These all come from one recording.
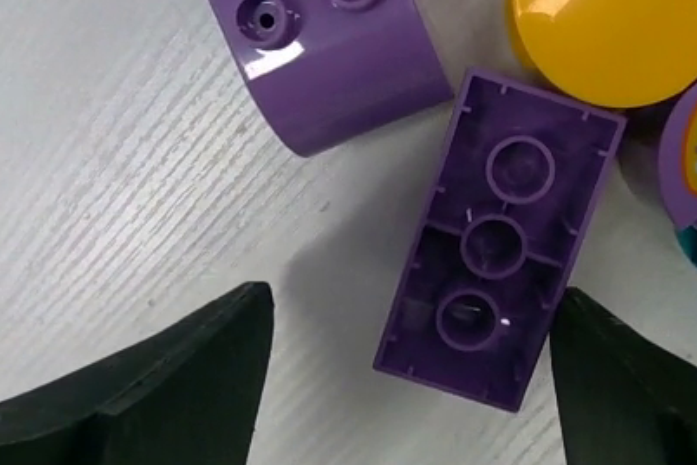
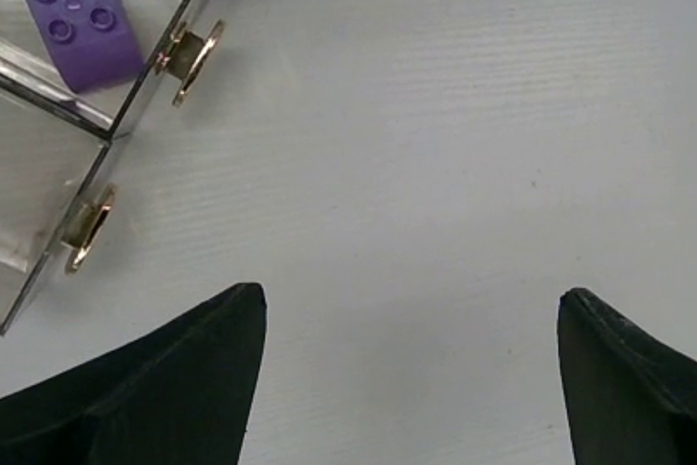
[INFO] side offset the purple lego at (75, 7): left by 13.4cm
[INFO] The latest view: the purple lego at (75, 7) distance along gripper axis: 14.8cm
